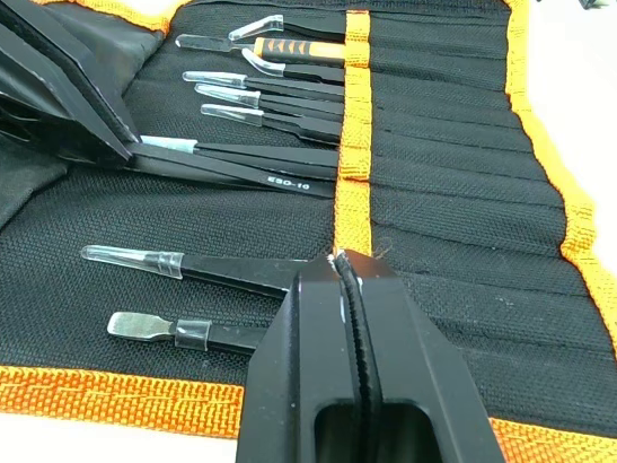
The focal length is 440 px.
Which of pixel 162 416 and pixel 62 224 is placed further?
pixel 62 224

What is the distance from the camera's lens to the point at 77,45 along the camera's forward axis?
0.13 meters

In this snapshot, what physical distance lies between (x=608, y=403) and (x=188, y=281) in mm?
98

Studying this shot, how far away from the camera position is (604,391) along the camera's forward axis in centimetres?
9.7

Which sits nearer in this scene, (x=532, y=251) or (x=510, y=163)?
(x=532, y=251)

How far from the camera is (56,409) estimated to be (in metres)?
0.09

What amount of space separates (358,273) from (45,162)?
10.7 centimetres

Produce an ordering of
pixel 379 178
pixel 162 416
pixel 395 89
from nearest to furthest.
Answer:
pixel 162 416
pixel 379 178
pixel 395 89

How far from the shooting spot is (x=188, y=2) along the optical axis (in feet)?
0.69

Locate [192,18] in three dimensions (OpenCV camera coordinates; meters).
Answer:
(-0.055, -0.100, 0.204)

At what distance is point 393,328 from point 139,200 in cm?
9.0

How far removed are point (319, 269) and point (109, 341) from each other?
0.05 m

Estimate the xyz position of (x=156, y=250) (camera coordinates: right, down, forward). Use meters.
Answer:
(-0.040, 0.005, 0.113)

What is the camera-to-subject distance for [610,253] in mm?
125

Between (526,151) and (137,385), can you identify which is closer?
(137,385)

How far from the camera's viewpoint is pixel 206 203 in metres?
0.13

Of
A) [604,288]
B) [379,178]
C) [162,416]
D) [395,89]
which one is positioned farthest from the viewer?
[395,89]

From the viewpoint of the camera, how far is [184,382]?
96 mm

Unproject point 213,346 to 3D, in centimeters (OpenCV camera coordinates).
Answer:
(-2.2, 2.6, 9.9)

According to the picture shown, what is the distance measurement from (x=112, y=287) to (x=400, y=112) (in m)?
0.12

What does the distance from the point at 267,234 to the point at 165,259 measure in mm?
28

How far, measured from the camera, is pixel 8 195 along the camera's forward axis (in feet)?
0.40

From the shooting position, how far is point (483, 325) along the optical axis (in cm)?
10.4
